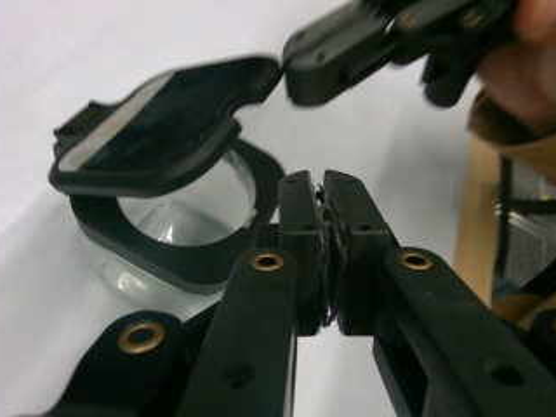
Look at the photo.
Camera distance of pixel (503, 26) in inches? approx. 5.5 inches
Is pixel (238, 249) more remote from the camera than pixel (106, 49)? no
Does pixel (240, 42) fall at a range of less than 6 inches from the camera? no
Need depth of pixel (254, 98) from the camera. [inches] approx. 5.5 inches
how far between pixel (106, 49) and pixel (254, 98)
[inches] approx. 8.8 inches
Say the depth of pixel (362, 112). [inches] approx. 13.6 inches
Camera-to-pixel (476, 188) range in inches? approx. 13.1 inches
